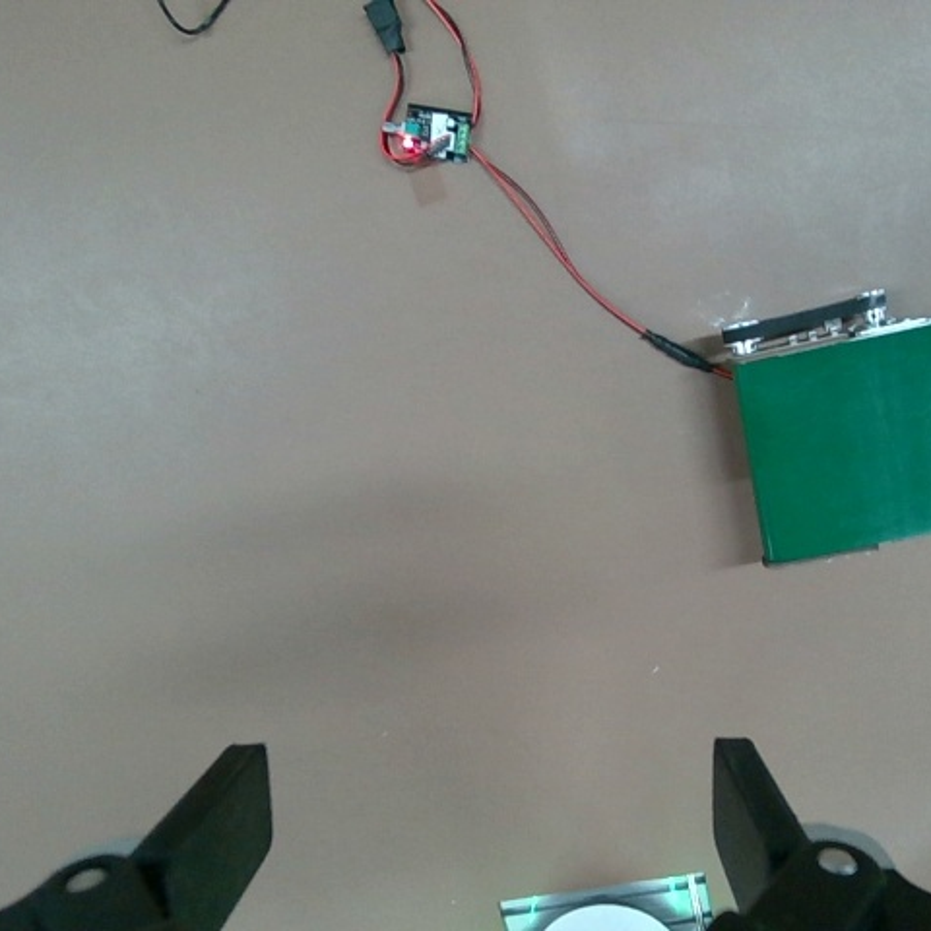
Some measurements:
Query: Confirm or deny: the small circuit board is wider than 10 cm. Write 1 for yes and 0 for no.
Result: 0
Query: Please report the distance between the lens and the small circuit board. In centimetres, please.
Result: 55.1 cm
